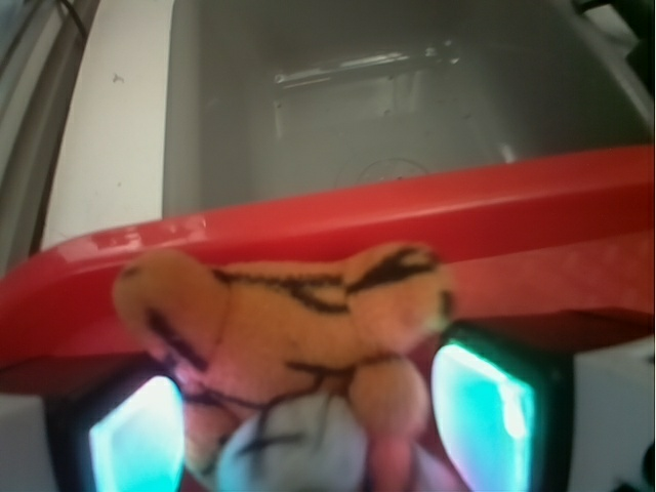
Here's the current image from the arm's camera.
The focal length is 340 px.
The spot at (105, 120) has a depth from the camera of 4.9in.
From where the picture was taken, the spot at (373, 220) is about 2.9in away.
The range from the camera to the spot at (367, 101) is 6.9in.
